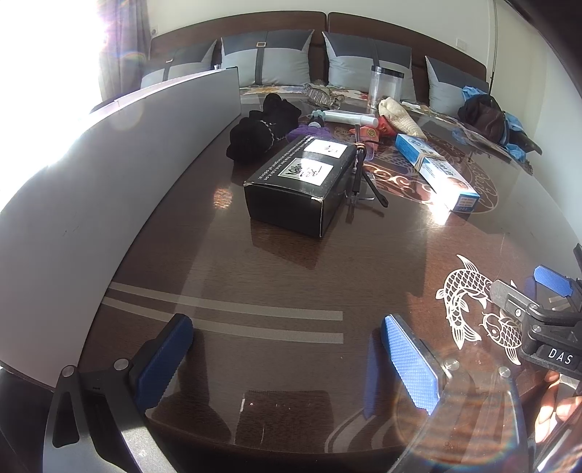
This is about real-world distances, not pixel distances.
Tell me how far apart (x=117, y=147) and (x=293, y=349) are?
17.6cm

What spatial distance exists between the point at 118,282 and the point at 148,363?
0.100 metres

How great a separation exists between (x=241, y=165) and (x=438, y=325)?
0.231m

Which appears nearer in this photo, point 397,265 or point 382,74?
point 397,265

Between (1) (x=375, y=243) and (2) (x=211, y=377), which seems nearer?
(2) (x=211, y=377)

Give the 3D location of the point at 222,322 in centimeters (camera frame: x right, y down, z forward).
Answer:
(-3.4, 3.9, 11.6)

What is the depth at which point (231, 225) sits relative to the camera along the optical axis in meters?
0.166

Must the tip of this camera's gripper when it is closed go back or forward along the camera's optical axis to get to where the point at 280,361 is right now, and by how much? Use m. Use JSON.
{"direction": "back", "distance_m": 0.027}

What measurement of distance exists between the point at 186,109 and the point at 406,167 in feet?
0.872

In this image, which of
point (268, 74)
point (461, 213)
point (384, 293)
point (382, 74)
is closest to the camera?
point (384, 293)

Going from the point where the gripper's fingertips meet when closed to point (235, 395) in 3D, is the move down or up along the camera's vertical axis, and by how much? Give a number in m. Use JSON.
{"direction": "down", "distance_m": 0.034}

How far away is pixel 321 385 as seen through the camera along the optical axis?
94 millimetres

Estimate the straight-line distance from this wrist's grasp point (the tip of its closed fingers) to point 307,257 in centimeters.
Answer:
3.8

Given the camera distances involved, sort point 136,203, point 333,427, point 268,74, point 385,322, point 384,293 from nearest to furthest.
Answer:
point 333,427 < point 385,322 < point 384,293 < point 136,203 < point 268,74

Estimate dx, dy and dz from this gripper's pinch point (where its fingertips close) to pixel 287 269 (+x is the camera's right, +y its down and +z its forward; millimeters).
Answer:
(2, -24, 8)

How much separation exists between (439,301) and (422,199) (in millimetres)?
116

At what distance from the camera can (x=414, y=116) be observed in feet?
1.486

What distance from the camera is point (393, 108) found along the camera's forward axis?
28.7 cm

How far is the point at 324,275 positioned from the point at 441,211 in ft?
0.487

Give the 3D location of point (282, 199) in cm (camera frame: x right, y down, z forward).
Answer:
(-0.2, -3.4, 14.0)

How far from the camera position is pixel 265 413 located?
8.5cm

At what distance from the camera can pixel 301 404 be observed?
0.088 metres

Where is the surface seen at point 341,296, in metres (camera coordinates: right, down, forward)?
(0.032, 0.026, 0.126)

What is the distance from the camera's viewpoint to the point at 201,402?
0.286 feet

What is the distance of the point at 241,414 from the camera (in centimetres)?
8.5

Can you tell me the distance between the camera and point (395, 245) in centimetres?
15.2

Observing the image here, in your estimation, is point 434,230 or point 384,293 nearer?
point 384,293
